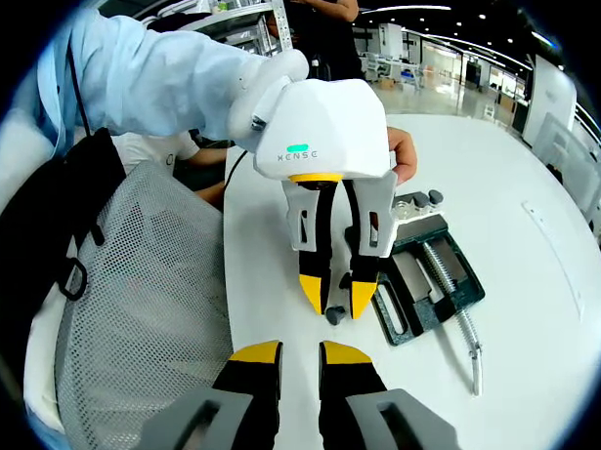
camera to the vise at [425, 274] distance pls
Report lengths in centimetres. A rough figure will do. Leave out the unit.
18
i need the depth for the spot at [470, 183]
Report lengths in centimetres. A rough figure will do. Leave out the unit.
29
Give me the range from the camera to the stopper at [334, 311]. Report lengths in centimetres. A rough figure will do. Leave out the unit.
18
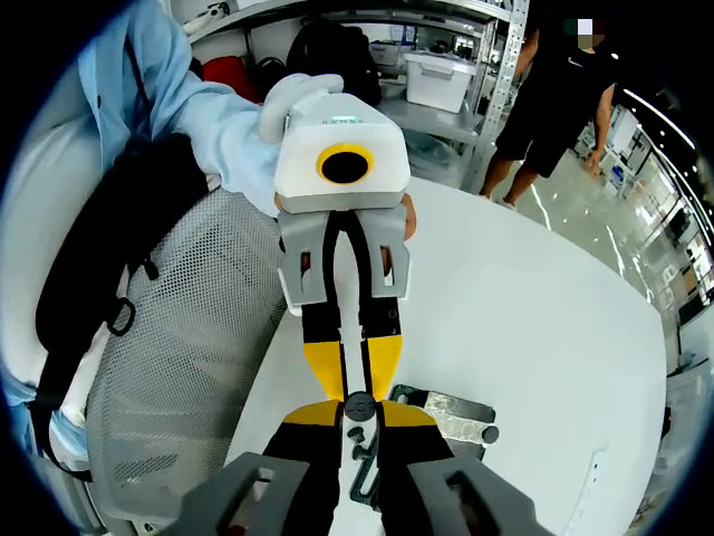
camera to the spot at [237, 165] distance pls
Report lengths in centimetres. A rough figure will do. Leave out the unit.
17
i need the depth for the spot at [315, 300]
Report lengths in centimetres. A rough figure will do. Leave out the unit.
14
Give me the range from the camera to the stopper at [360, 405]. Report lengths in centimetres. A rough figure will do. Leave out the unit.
12
